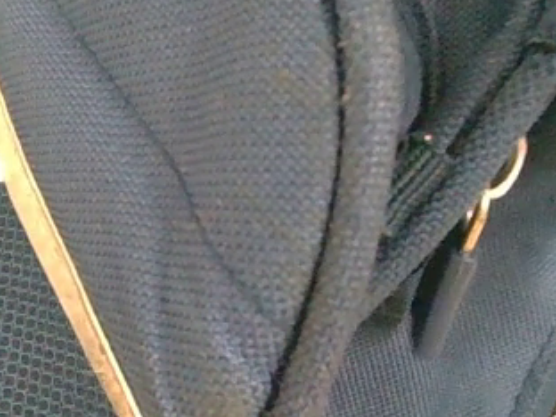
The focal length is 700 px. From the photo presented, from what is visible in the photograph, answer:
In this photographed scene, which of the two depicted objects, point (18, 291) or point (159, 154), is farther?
point (18, 291)

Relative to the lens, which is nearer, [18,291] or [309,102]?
[309,102]

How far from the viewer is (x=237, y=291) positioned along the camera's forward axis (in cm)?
7.4

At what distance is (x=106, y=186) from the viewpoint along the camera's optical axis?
0.084m

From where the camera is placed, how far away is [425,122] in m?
0.086

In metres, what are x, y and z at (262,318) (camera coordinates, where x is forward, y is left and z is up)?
(0.073, 0.002, -0.011)

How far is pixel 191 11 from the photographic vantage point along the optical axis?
3.22 inches

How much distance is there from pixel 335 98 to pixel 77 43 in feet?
0.124

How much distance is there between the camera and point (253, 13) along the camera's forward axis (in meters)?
0.077

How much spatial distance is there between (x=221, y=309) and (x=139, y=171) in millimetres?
20

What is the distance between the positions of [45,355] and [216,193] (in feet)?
0.181

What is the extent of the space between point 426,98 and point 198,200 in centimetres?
3.1

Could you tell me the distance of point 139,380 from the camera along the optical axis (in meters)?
0.077

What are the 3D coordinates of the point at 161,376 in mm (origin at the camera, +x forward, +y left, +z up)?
(75, 13, -18)

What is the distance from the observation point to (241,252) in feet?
0.244

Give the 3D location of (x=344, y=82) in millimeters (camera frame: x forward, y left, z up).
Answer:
(74, -7, 13)

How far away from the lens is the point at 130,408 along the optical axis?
0.254 ft

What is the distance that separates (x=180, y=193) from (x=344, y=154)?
19 mm

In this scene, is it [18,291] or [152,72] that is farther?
[18,291]

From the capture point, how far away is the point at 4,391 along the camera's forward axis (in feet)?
0.367
